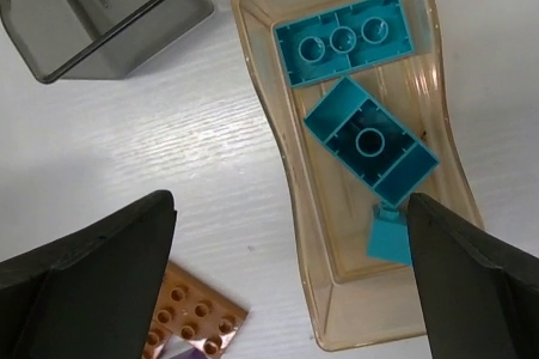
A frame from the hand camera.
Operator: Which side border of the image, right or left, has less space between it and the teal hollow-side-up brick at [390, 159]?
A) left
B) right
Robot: B
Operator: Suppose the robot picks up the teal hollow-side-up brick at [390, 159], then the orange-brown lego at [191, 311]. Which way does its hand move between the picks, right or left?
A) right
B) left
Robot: B
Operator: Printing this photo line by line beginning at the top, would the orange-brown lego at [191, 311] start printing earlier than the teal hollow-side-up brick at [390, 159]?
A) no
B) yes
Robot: A
